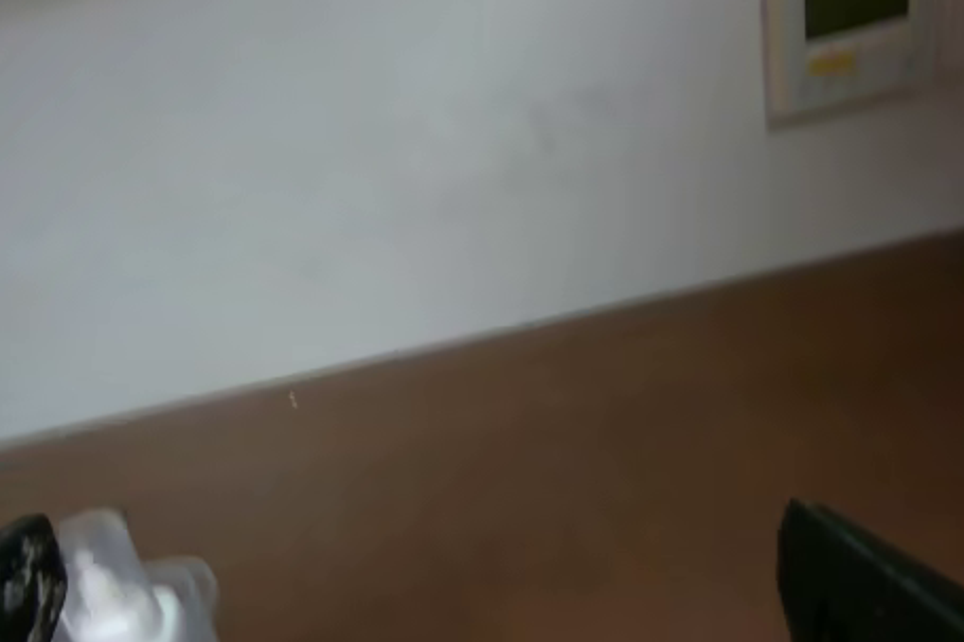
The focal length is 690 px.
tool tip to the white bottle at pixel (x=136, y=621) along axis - 9.6 centimetres
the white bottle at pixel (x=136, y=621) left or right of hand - left
